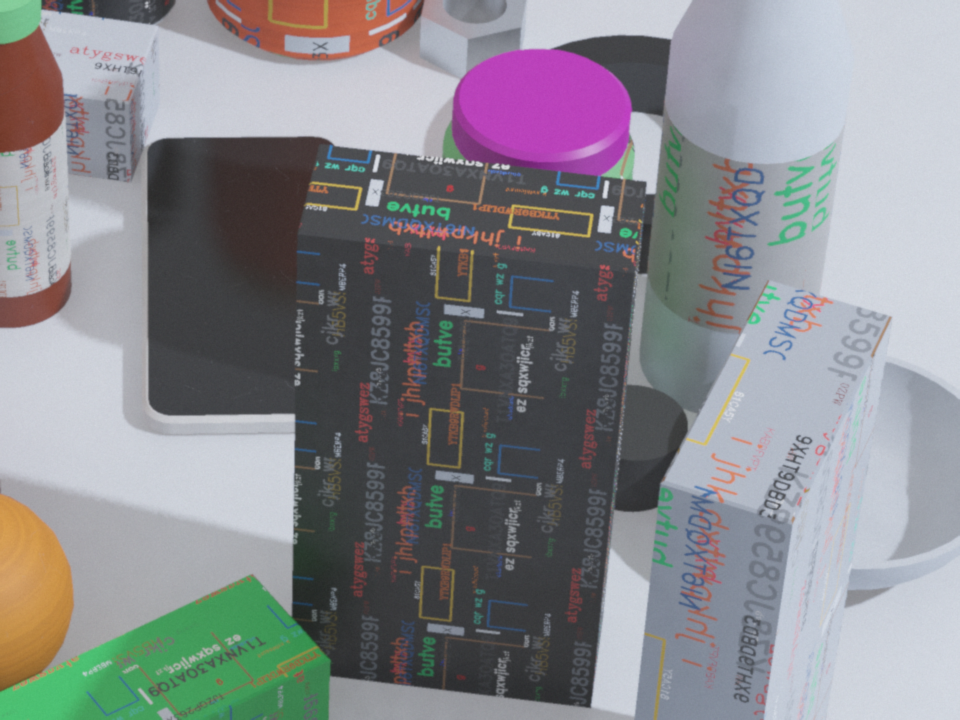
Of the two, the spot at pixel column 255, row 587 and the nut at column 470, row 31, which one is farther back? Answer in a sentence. Of the spot at pixel column 255, row 587 and the nut at column 470, row 31, the one with the larger depth is the nut at column 470, row 31.
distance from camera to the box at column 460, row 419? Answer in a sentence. The distance between the lens and the box at column 460, row 419 is 1.08 m.
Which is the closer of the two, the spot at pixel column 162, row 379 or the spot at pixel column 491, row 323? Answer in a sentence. The spot at pixel column 162, row 379 and the spot at pixel column 491, row 323 differ in depth, and the closer of them is the spot at pixel column 491, row 323.
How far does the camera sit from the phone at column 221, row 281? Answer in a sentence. In camera coordinates, the phone at column 221, row 281 has a depth of 1.29 m.
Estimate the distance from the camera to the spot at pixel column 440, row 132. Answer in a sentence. By my estimate, the spot at pixel column 440, row 132 is 1.37 m from the camera.
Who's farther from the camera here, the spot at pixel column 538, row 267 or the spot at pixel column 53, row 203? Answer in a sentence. Between the spot at pixel column 538, row 267 and the spot at pixel column 53, row 203, the greater distance from the camera belongs to the spot at pixel column 53, row 203.
